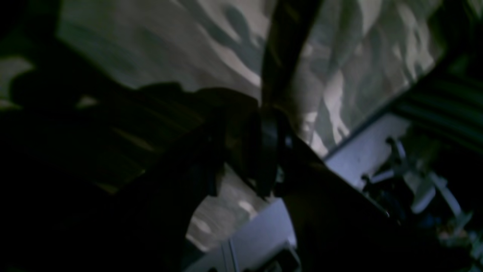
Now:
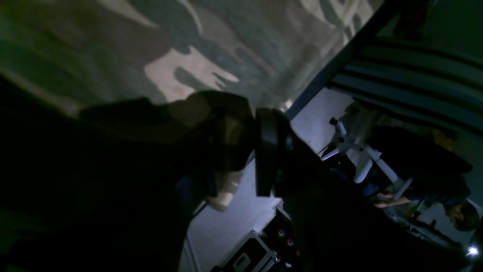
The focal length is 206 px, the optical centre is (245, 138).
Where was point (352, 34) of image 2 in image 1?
[412, 77]
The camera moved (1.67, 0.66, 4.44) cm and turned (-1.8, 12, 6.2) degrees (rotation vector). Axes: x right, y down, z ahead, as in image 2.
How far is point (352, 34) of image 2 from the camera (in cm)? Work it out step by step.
Same point in image 1: (412, 77)
Lens distortion: small
With the camera's turn undone = (412, 77) rotated by (1.8, -12, -6.2) degrees = (345, 65)
Disparity in y = 65 − 34 = 31 px
Pixels from centre = 65 − 138 = -73 px
Depth = (focal length × move down − pixels from centre × move ahead) ÷ disparity = (206 × 0.66 − (-73) × 4.44) ÷ 31 = (135.96 − (-324.12)) ÷ 31 = 460.08 ÷ 31 = 14.8 cm
